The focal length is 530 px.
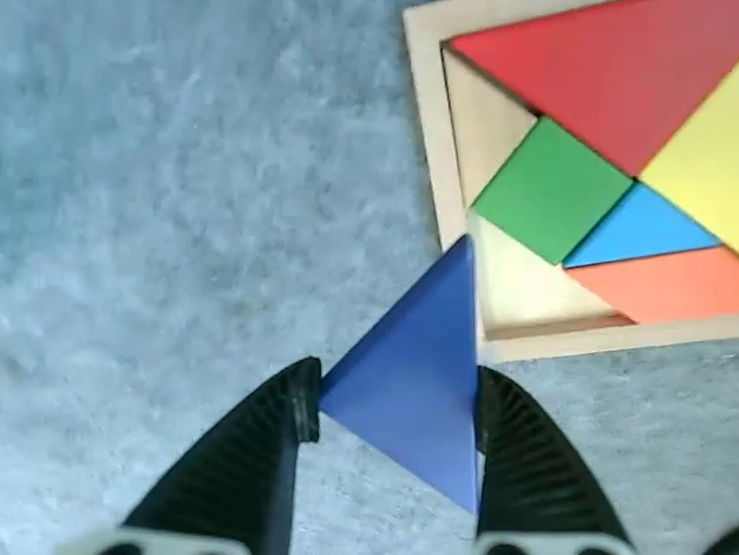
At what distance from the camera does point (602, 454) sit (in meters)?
0.21

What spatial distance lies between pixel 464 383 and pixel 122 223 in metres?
0.15

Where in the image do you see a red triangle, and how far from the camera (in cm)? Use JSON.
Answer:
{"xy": [609, 66], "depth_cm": 14.9}

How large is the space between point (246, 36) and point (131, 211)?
0.248 ft

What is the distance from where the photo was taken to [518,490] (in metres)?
0.09

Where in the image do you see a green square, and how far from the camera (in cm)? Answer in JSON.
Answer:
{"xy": [551, 193], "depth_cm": 16.5}

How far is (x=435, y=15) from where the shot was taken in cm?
15.1

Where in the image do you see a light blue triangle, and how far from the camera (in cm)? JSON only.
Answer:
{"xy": [646, 227], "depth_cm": 16.5}

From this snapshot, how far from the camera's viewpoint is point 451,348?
0.359 feet

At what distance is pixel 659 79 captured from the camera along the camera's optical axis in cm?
14.8

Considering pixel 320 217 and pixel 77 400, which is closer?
pixel 320 217

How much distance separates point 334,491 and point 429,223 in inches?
5.20

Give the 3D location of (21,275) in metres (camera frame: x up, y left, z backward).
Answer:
(0.001, 0.135, -0.212)

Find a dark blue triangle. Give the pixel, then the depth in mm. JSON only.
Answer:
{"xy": [414, 386], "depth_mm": 114}

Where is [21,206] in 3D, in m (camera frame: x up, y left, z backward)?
(0.026, 0.127, -0.200)

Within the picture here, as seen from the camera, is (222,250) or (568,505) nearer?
(568,505)

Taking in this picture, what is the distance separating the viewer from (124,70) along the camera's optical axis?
0.574ft

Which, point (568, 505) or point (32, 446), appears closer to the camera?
point (568, 505)

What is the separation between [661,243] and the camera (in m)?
0.17

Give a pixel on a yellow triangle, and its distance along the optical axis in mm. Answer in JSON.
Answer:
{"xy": [715, 161], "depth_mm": 155}

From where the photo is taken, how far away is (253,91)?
17.3cm

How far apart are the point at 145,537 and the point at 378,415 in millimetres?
54
